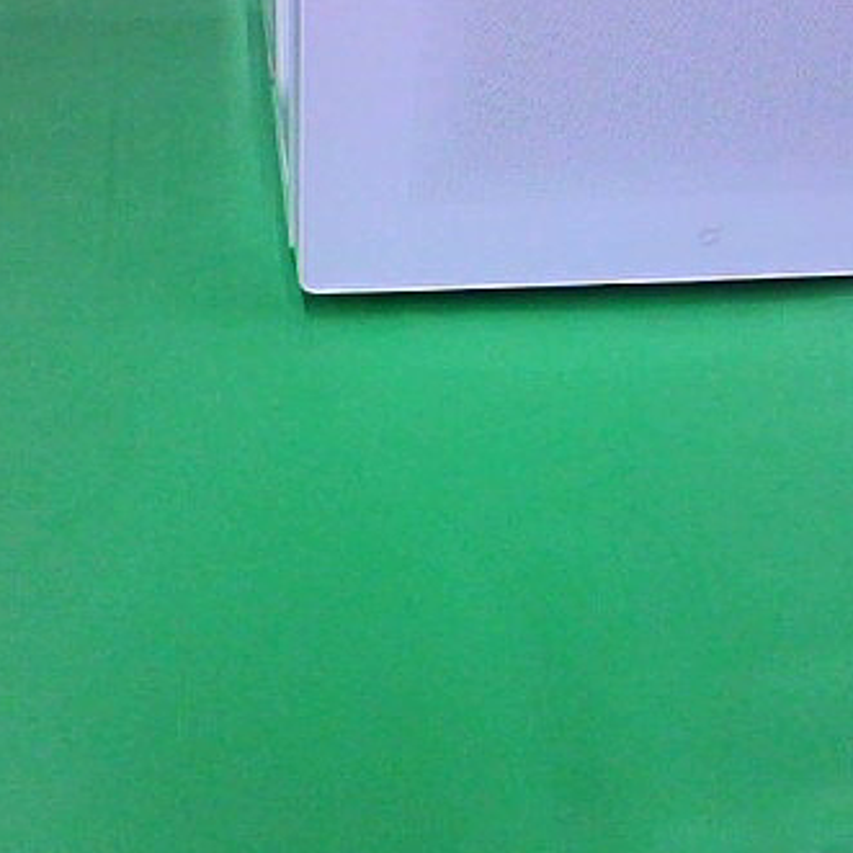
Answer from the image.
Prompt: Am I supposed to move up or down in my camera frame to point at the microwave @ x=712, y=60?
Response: I'd say up.

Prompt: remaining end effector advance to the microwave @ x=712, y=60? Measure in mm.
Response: Estimated 368 millimetres.

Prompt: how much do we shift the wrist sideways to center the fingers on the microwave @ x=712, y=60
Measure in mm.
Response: Best guess: 118 millimetres right.

